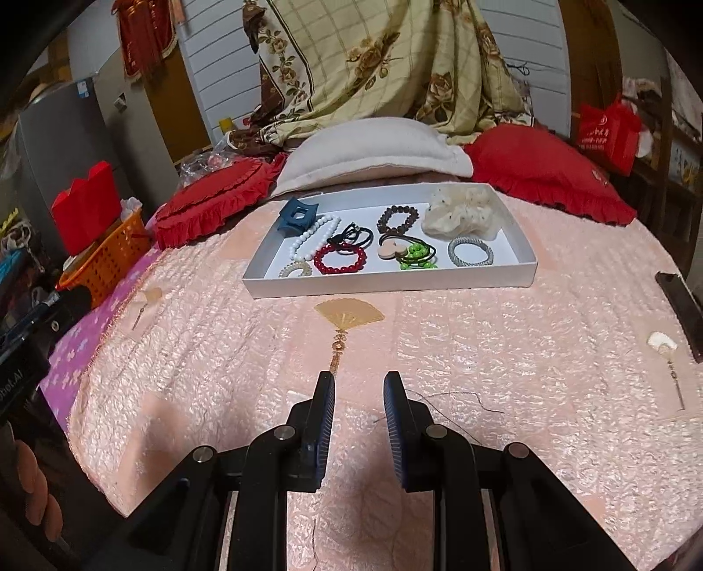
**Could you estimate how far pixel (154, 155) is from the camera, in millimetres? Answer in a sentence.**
Measured from the camera, pixel (154, 155) is 1142 millimetres away.

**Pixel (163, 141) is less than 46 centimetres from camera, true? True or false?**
false

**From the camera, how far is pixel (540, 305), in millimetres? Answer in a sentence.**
Seen from the camera, pixel (540, 305) lies at a depth of 236 millimetres.

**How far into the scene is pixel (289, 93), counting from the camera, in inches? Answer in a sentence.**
The distance from the camera to pixel (289, 93) is 32.5 inches.

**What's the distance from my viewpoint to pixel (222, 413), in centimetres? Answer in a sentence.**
Measured from the camera, pixel (222, 413) is 22.4 centimetres away.

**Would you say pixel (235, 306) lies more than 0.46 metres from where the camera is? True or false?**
false

